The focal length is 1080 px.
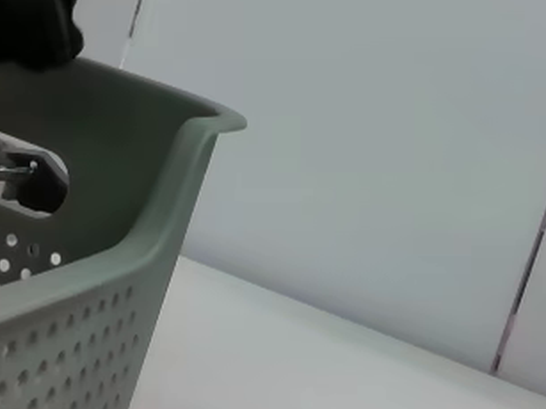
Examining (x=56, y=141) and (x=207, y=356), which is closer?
(x=56, y=141)

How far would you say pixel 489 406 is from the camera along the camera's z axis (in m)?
0.776

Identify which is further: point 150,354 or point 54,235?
point 150,354

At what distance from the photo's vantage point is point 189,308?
788mm

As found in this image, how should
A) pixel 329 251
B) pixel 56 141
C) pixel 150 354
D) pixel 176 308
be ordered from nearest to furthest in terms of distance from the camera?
pixel 56 141
pixel 150 354
pixel 176 308
pixel 329 251

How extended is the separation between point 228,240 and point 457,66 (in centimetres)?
24.3

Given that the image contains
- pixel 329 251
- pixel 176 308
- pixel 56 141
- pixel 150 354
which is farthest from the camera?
pixel 329 251

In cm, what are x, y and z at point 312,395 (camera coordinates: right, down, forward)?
(2.5, 12.0, 68.9)

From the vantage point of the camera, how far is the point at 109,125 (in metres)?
0.394

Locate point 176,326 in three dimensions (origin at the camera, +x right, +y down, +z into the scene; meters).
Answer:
(-0.065, 0.083, 0.744)

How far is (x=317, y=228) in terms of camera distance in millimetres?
900

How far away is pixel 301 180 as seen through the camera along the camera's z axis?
90.1 centimetres

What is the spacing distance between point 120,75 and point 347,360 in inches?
17.05

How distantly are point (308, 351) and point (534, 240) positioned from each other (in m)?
0.205

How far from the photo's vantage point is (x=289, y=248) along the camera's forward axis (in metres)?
0.909

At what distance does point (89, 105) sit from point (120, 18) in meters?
0.559

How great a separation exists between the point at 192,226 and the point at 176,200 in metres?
0.626

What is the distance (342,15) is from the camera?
878 mm

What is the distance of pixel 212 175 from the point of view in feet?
3.037

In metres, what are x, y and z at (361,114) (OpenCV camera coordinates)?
(0.073, -0.073, 0.880)

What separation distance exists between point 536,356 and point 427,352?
84 mm

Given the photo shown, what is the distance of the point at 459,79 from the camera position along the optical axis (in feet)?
2.795
